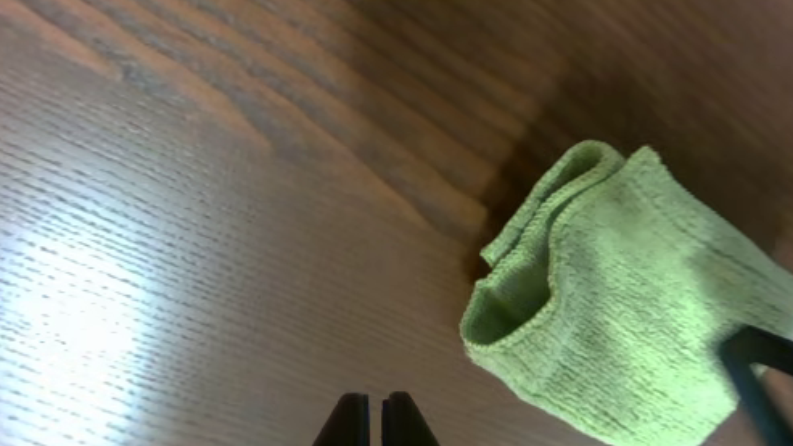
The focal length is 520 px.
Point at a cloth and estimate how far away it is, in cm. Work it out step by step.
Pixel: (621, 327)
Edges: (542, 407), (711, 209)
Size in pixels = sqrt((711 - 542)^2 + (407 - 209)^2) = 260 px
True size ≈ 10.4 cm
Distance = focal length * true size / size in pixels = 520 * 10.4 / 260 = 20.8 cm
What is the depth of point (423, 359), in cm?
25.1
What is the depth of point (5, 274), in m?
0.20
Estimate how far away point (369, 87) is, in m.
0.21
